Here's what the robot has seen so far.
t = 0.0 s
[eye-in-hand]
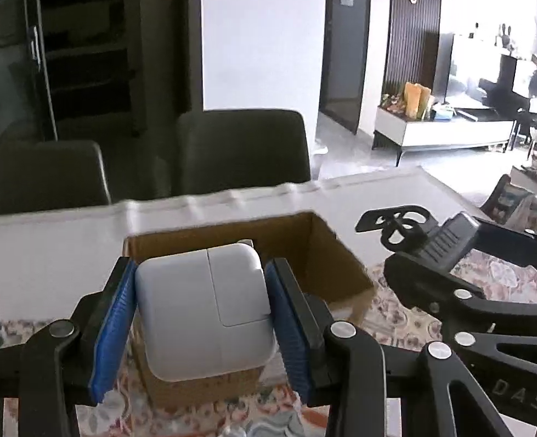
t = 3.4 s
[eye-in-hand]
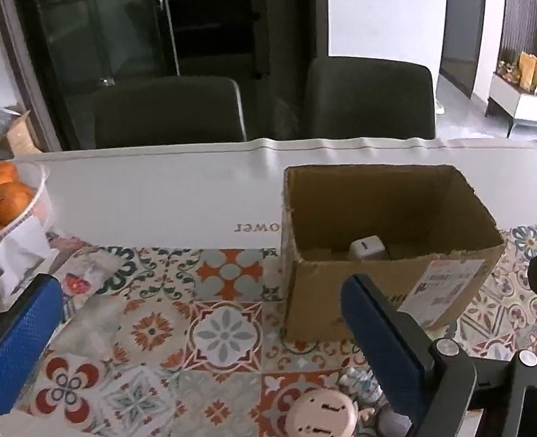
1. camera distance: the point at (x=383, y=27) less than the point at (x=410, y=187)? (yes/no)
no
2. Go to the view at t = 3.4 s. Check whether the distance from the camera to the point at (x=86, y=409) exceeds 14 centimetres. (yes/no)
yes
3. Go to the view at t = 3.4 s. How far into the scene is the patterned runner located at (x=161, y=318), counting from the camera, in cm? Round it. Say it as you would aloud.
forty-two centimetres
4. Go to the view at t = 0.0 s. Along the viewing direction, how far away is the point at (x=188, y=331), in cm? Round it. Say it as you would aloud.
ten centimetres
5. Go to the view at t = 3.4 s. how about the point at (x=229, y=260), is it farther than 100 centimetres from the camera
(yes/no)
no
